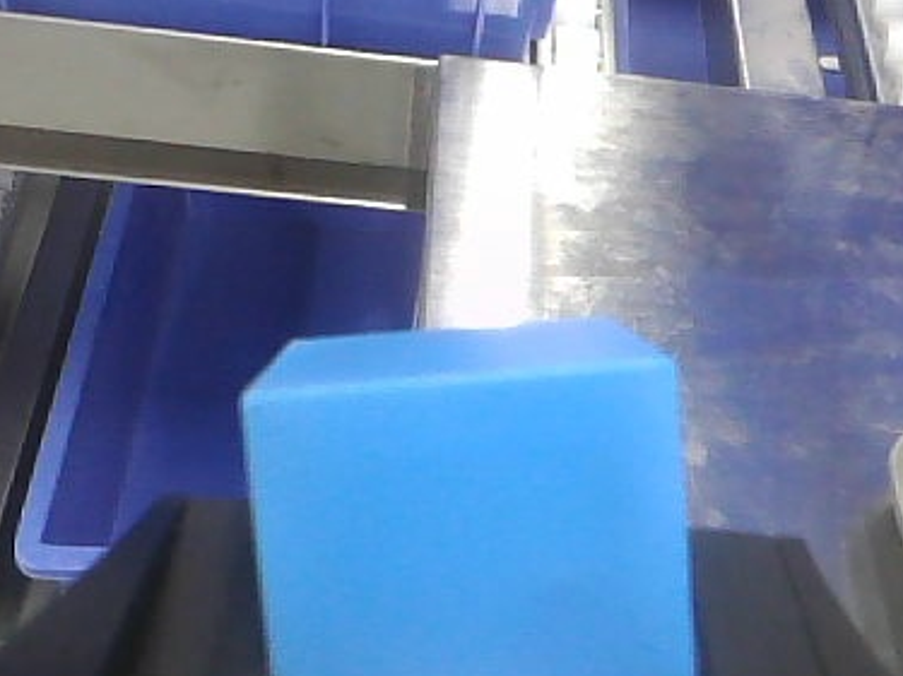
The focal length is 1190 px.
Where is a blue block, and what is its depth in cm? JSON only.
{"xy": [470, 501], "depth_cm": 9.2}
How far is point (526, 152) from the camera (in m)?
0.472
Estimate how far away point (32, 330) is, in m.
1.072
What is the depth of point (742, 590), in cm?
10.3
